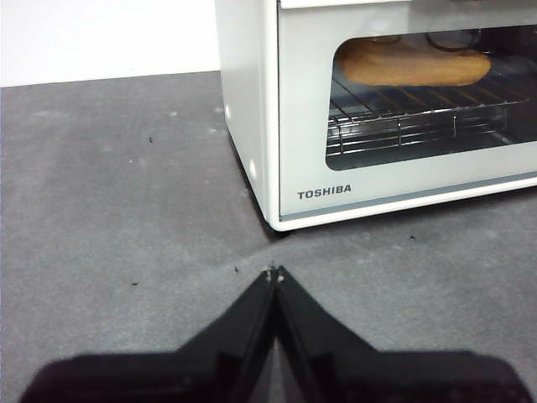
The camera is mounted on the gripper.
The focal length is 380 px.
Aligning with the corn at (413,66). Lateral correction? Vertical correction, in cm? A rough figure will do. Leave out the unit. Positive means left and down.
-12, -6
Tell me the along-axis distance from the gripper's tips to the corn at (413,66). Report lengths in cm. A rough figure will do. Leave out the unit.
25
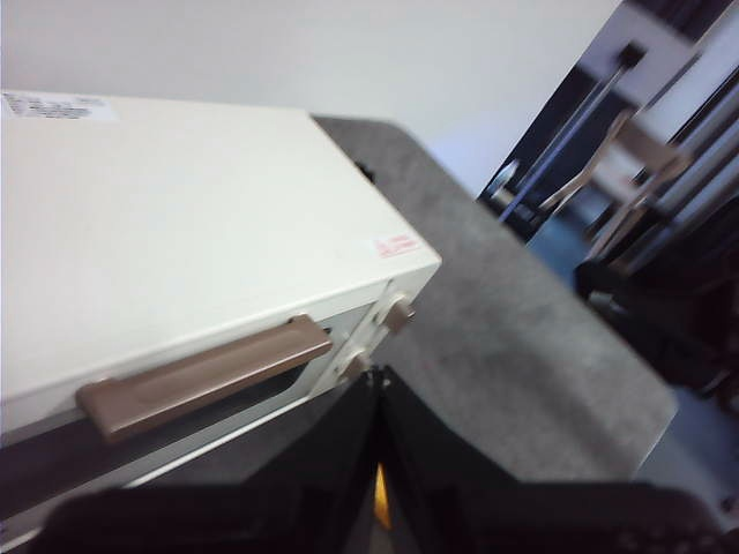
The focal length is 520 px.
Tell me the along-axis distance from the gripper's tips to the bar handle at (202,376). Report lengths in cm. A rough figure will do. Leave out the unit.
12
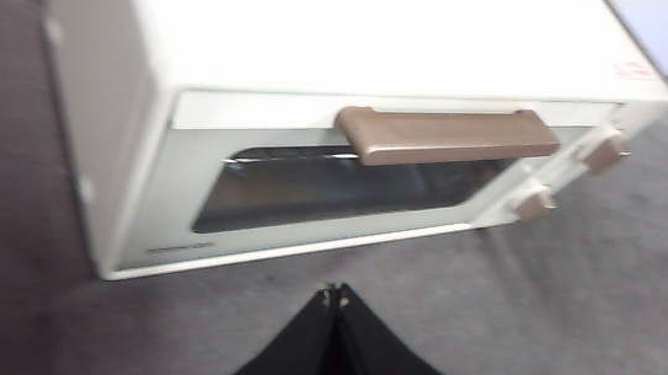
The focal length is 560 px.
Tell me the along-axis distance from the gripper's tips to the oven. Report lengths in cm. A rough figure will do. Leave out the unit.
14
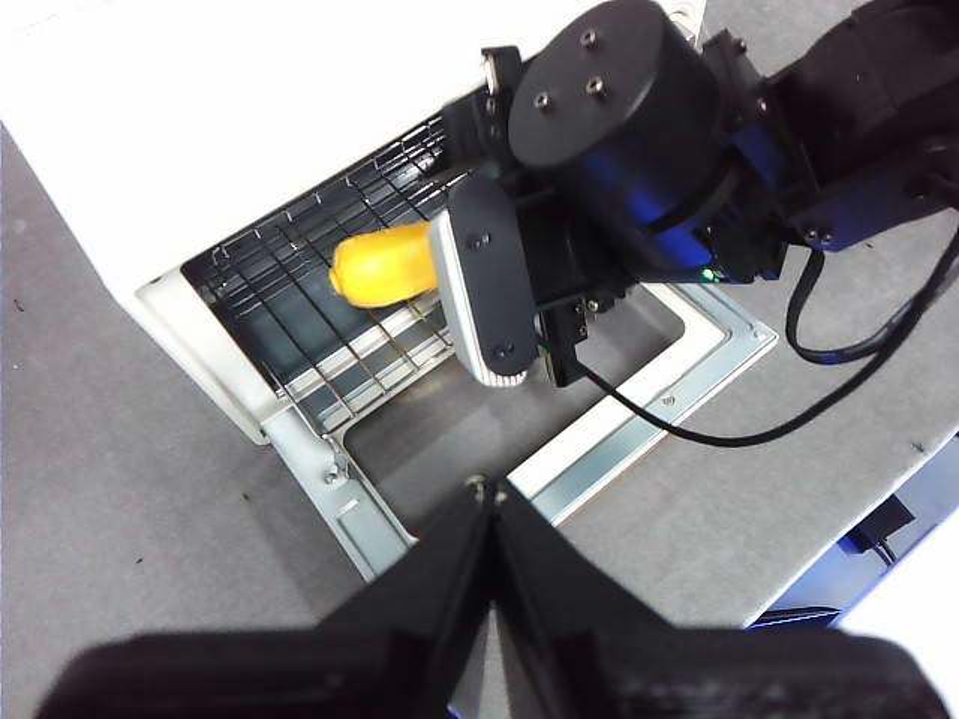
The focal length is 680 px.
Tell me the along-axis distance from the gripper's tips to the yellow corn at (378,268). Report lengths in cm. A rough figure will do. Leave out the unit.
24
